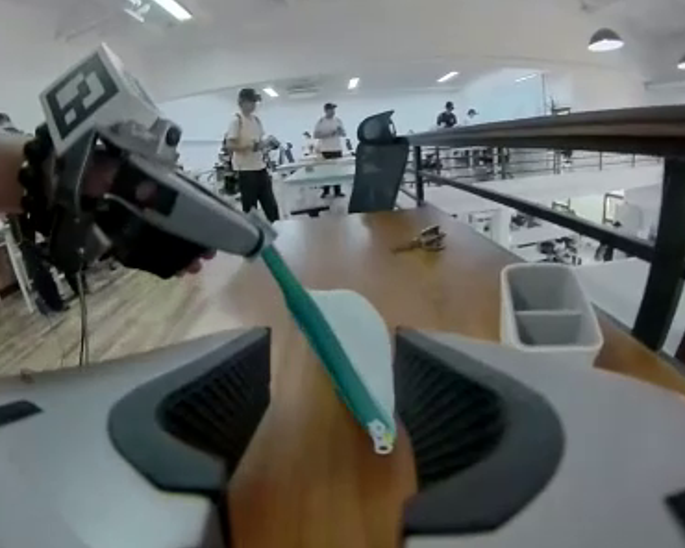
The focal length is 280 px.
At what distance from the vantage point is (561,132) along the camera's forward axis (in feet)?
1.398

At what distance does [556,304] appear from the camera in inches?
11.97

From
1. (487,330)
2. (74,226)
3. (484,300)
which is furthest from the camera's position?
(484,300)

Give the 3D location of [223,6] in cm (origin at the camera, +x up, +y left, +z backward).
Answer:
(373.1, 177.4, -256.7)

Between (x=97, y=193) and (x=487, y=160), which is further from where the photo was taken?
(x=487, y=160)

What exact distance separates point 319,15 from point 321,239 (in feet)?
13.645

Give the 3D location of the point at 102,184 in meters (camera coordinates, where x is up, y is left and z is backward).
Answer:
(0.049, 0.159, -0.142)

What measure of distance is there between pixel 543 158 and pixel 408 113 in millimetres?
2845

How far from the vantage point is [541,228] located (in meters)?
4.978

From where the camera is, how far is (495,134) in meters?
0.661

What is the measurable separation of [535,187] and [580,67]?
8.446 ft

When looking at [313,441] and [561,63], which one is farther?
[561,63]

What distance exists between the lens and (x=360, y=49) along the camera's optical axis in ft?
10.437

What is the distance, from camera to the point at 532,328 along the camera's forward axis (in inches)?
11.31

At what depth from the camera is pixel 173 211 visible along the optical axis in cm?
15.2

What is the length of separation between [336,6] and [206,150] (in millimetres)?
3349

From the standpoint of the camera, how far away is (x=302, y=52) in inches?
125.17

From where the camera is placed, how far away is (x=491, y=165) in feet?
14.576

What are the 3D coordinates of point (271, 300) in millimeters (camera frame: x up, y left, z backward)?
(-50, 125, -496)

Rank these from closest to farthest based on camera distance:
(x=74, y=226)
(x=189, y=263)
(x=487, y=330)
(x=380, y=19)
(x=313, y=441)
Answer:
(x=74, y=226), (x=189, y=263), (x=313, y=441), (x=487, y=330), (x=380, y=19)

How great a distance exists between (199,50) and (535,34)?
18.304 feet

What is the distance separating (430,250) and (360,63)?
13.212 ft

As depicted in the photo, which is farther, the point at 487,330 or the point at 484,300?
the point at 484,300
